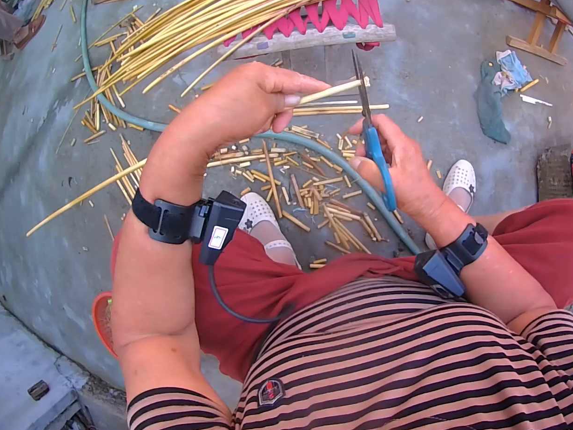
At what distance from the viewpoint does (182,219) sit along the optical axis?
0.776 ft

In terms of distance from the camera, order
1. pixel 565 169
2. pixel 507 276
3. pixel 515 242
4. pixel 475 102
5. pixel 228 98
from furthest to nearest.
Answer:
1. pixel 475 102
2. pixel 565 169
3. pixel 515 242
4. pixel 507 276
5. pixel 228 98

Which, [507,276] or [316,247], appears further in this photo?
[316,247]

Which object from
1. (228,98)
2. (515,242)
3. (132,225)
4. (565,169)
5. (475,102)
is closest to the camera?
(228,98)

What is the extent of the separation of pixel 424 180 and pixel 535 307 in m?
0.217

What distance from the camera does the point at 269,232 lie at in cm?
67.5

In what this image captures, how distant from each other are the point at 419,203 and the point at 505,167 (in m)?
0.613

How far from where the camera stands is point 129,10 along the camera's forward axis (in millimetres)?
710

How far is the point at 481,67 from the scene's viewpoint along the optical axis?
59.8 cm

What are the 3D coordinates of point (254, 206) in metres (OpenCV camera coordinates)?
(-0.077, -0.020, 0.680)

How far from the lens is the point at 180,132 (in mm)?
209

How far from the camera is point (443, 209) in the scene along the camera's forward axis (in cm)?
28.3

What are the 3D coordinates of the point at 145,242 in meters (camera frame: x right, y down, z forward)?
(-0.124, 0.025, 0.227)

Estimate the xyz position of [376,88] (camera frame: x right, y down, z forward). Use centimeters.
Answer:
(21.8, -31.9, 64.4)

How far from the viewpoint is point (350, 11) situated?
0.365 meters

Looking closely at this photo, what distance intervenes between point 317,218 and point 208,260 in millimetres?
453

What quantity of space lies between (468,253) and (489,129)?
55.9cm

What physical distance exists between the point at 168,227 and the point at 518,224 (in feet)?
1.548

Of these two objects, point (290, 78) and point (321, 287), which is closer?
point (290, 78)

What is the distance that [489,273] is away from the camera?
0.863 feet

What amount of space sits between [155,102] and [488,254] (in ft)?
2.795

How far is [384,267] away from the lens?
355 mm

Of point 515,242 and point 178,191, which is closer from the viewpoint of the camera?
point 178,191
